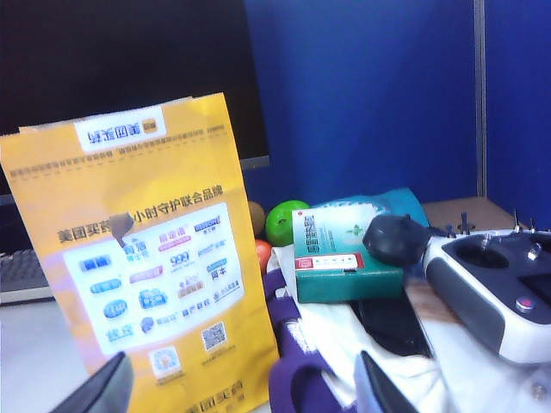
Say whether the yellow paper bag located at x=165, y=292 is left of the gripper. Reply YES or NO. YES
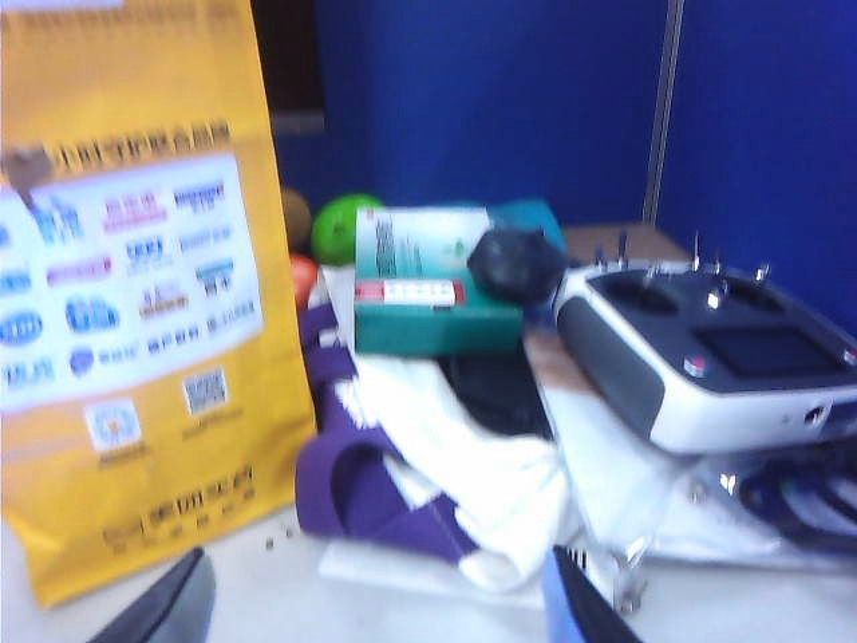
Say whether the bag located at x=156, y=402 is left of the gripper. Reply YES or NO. YES
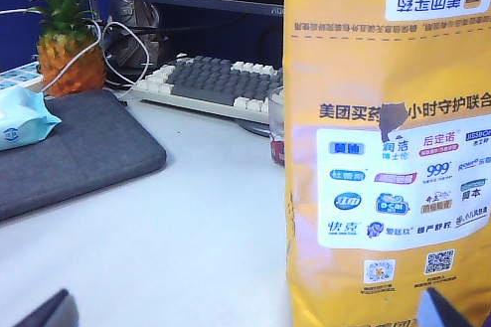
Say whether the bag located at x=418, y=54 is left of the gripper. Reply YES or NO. NO
